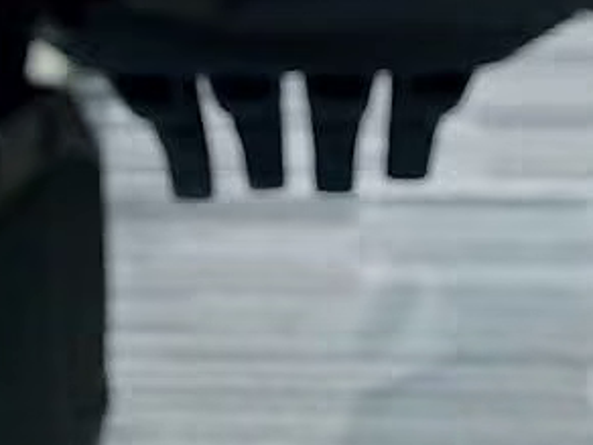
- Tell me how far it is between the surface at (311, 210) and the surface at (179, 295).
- About 17.3 cm.
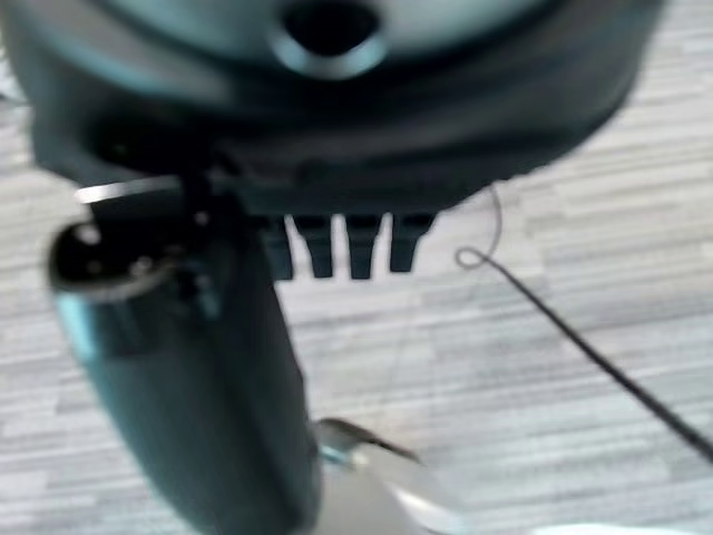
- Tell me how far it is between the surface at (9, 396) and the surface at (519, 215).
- About 114.8 cm.
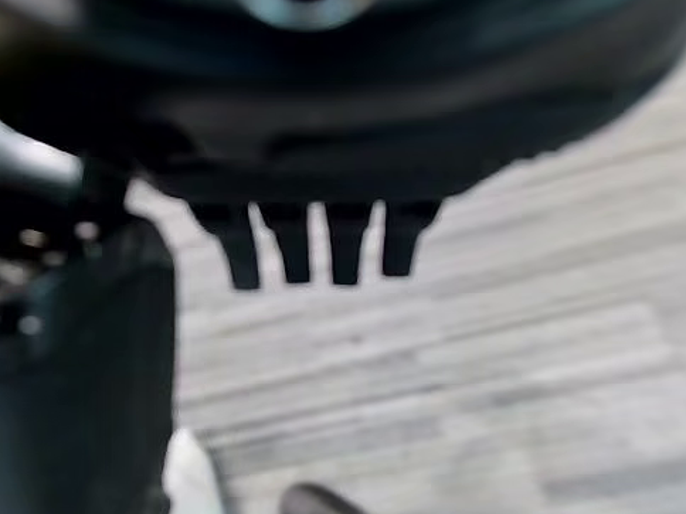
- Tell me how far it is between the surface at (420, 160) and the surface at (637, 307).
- About 62.9 cm.
